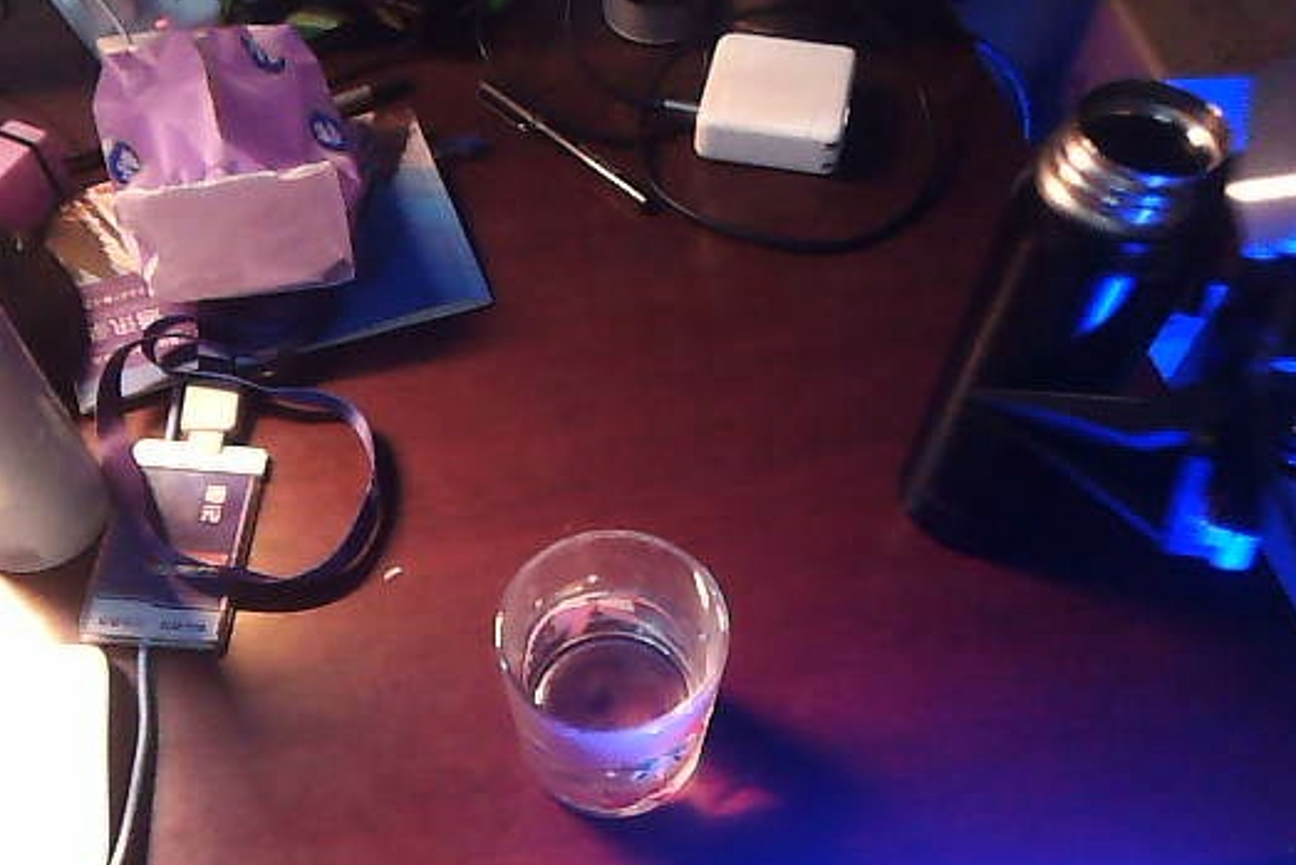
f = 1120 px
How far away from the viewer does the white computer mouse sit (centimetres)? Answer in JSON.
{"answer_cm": 44.2}
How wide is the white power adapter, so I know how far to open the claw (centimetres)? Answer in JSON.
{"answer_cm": 7.8}
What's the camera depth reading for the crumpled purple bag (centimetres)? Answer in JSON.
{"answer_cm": 50.7}
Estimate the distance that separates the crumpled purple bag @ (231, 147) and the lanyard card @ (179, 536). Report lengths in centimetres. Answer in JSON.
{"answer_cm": 17.6}
